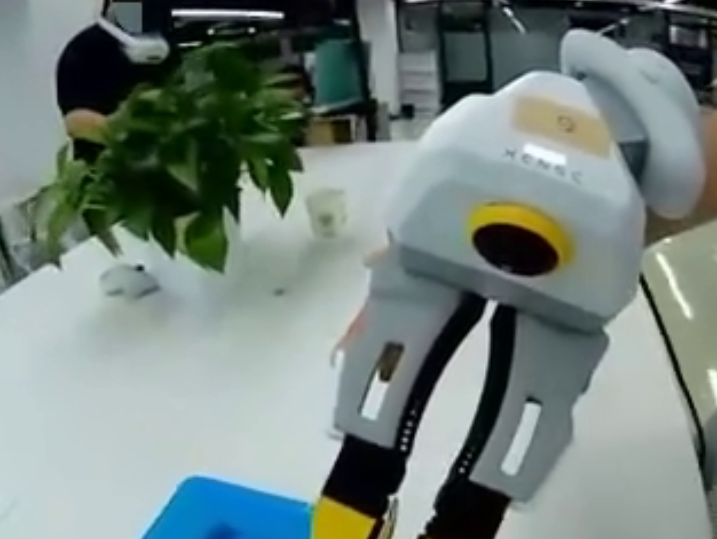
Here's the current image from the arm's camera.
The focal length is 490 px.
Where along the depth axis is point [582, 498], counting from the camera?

About 11.4 inches

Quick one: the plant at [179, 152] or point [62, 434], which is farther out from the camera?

The plant at [179, 152]

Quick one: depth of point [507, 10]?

About 211.9 inches

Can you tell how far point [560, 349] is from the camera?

About 5.8 inches

